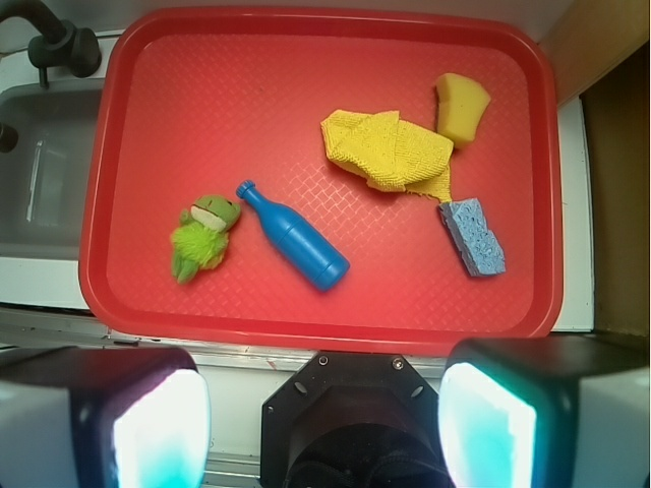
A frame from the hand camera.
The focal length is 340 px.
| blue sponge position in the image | (x=471, y=237) |
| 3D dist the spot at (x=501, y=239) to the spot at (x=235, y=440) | 29.2 centimeters |
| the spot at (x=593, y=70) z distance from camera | 23.8 centimeters |
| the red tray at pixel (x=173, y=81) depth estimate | 31.0 centimeters |
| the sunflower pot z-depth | no sunflower pot in view |
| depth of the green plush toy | 27.4 centimeters |
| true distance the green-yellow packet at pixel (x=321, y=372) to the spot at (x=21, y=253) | not in the image |
